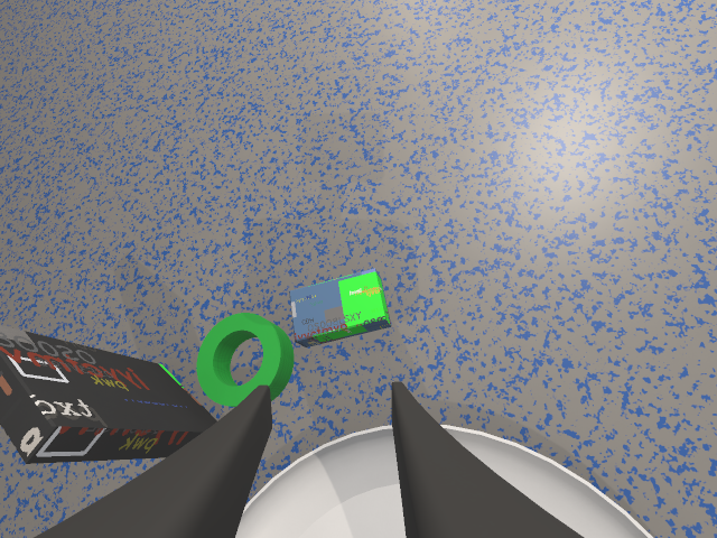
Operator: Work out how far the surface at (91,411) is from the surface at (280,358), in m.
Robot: 0.09 m.
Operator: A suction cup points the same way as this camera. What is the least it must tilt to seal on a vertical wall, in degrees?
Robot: 63 degrees.
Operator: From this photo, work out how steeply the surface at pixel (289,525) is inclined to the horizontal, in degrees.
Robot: 19 degrees.
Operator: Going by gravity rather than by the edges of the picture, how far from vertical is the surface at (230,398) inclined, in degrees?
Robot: 90 degrees.
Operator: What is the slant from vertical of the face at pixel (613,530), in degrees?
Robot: 59 degrees.
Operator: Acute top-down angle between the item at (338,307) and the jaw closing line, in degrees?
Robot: 9 degrees.
